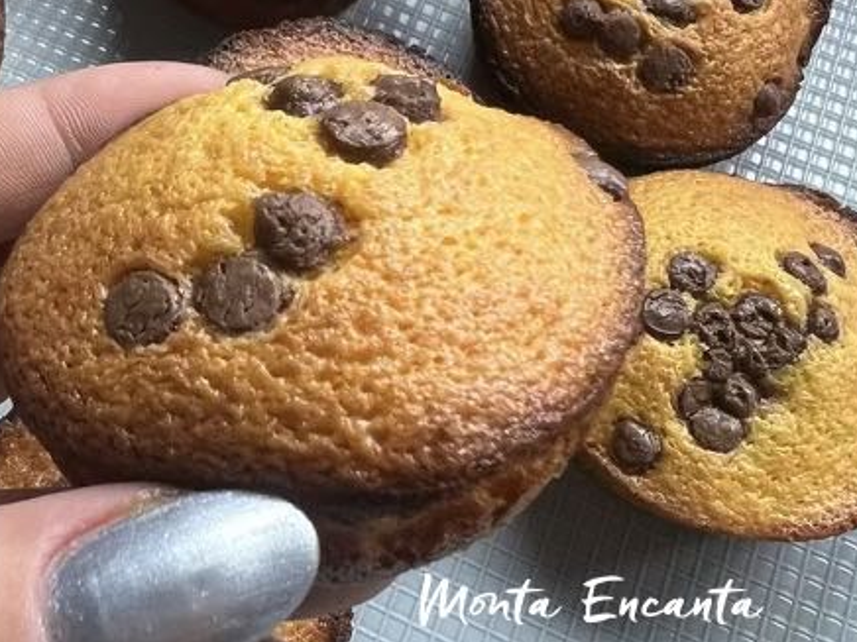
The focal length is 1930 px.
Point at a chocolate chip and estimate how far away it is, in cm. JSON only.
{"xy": [240, 295], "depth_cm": 20.1}
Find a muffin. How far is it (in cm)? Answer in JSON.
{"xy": [327, 305], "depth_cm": 19.9}
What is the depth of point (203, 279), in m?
0.203
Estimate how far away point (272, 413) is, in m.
0.198
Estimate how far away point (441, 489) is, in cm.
19.8
